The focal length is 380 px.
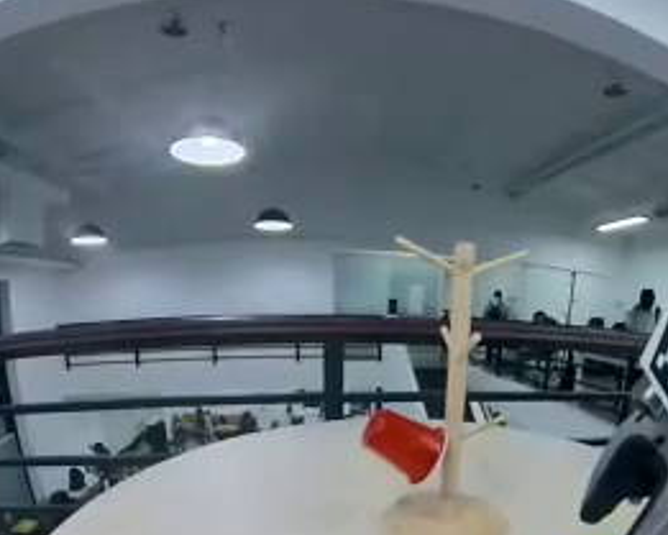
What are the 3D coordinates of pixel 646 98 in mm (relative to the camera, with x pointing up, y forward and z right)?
(2051, 3395, 3013)

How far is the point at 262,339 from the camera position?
1.12m

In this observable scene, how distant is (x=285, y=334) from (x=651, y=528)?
1.02 metres

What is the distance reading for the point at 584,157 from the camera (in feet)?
15.41

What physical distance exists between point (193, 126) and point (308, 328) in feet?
7.18

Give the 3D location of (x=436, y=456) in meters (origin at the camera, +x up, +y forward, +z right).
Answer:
(-0.196, 0.363, 0.105)

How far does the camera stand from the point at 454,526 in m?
0.37

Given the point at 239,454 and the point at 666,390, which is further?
the point at 239,454

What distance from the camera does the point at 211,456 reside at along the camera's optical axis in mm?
655

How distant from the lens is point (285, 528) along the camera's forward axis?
404 mm

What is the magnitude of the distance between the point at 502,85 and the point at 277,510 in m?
4.45

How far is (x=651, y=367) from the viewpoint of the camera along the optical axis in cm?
20.5

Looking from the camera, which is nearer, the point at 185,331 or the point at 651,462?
the point at 651,462

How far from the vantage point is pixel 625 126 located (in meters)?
3.92

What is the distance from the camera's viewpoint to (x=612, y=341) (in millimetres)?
1111

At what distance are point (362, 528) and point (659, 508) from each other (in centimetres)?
34.6

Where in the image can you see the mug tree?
(459, 392)
